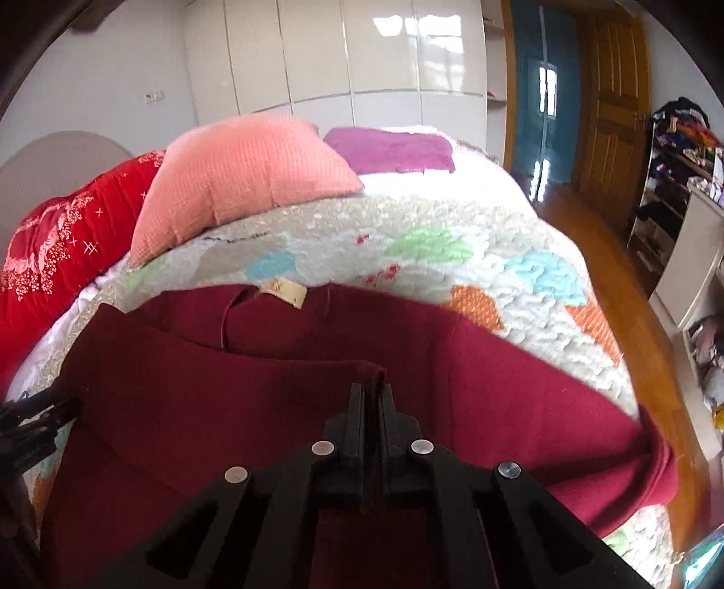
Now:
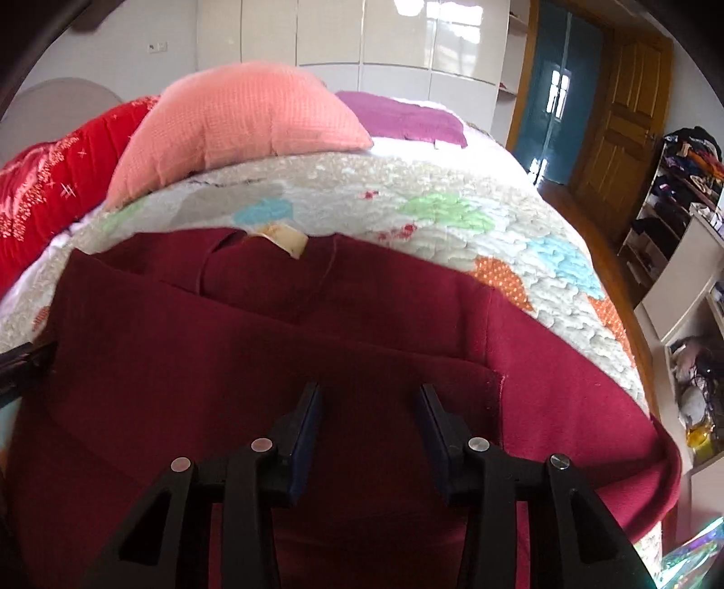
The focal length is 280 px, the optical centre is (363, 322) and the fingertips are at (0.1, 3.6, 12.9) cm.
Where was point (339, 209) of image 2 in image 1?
[334, 256]
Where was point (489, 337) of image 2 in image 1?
[454, 360]
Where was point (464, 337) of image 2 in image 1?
[433, 362]
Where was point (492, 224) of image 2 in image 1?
[471, 252]
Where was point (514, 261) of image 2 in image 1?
[490, 285]
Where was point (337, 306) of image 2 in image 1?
[331, 343]
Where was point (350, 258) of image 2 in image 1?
[341, 304]
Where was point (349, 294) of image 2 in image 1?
[340, 333]
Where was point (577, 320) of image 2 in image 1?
[552, 331]
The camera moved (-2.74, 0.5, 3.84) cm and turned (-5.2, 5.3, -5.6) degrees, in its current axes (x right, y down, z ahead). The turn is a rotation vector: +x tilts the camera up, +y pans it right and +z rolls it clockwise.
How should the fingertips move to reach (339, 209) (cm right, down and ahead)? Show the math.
In image 1: (334, 256)
Lens distortion: small
With the camera's turn undone = (334, 256) rotated by (5.2, -5.3, 5.6) degrees = (315, 224)
Disparity in x = 315 - 339 = -24 px
Pixels from centre = 315 - 363 = -48 px
Depth = (focal length · move right - pixels from centre · move ahead) / disparity = (280 · (-2.74) - (-48) · 3.84) / (-24) = (-767.2 - (-184.32)) / (-24) = -582.88 / (-24) = 24.3 cm
Right of the camera ≈ -2.2 cm
Down from the camera ≈ -10.4 cm
Offset = (right, down, depth) - fingertips = (-2.2, -10.4, 24.3) - (0.1, 3.6, 12.9) = (-2.3, -14.0, 11.4) cm
Would the fingertips close on that exact spot? no
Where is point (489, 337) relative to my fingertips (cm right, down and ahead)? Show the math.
In image 1: (454, 360)
Lens distortion: too large to triangulate
Depth ≈ 13.9 cm
Right of the camera ≈ 6.8 cm
Down from the camera ≈ 0.8 cm
Offset = (right, down, depth) - fingertips = (6.8, 0.8, 13.9) - (0.1, 3.6, 12.9) = (6.7, -2.8, 1.0) cm
Would the fingertips close on that exact spot? no
